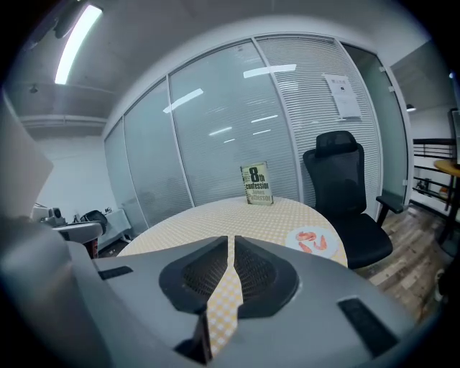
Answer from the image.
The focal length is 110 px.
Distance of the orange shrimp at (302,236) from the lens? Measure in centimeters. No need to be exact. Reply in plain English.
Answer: From the viewpoint of this photo, the orange shrimp at (302,236) is 29 cm away.
